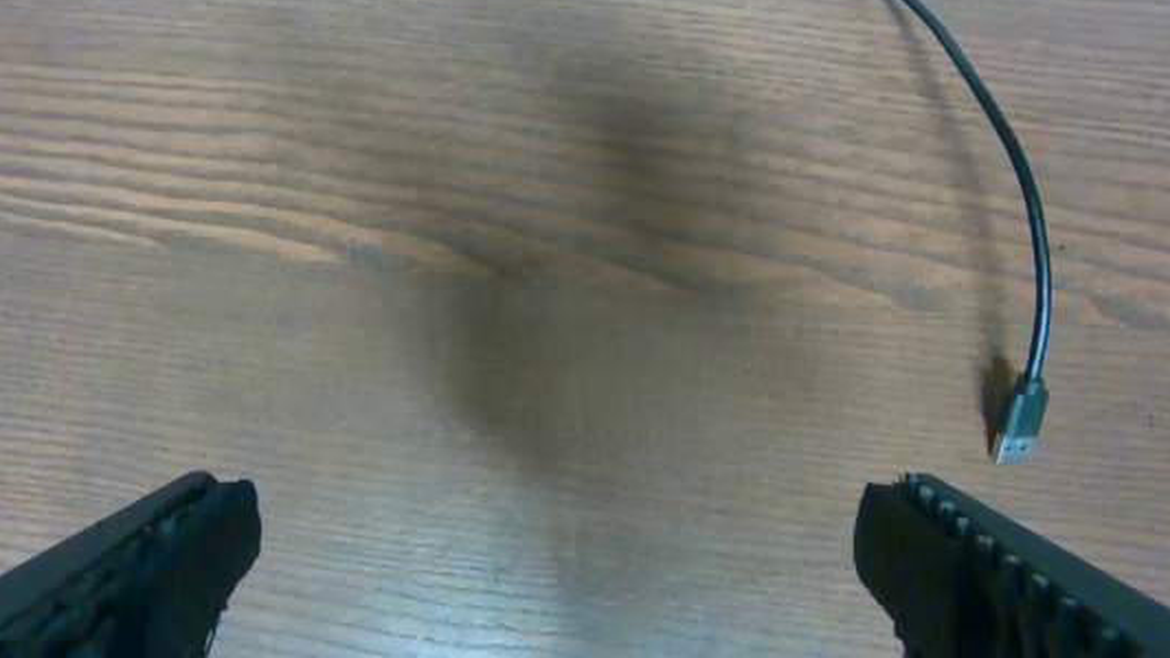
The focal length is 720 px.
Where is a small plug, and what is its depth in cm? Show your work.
Pixel: (1024, 417)
Endpoints: (1007, 464), (1035, 379)
Apparent size = sqrt((1035 - 1007)**2 + (464 - 379)**2) = 89 px
True size ~ 3.4 cm
Depth = focal length * true size / apparent size = 720 * 3.4 / 89 = 27.5 cm
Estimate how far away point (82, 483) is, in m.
0.261
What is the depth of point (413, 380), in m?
0.274
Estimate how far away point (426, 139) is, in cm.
30.7
